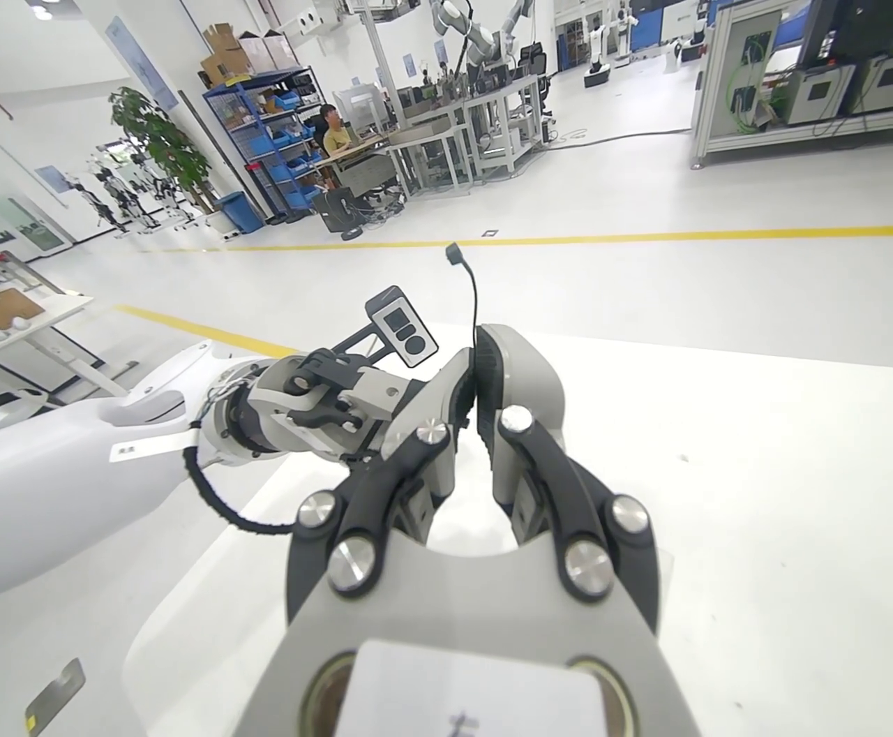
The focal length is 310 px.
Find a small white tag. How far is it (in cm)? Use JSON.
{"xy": [401, 689], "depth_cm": 4.3}
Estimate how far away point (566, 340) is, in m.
0.534
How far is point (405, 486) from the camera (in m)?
0.075
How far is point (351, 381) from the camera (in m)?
0.162
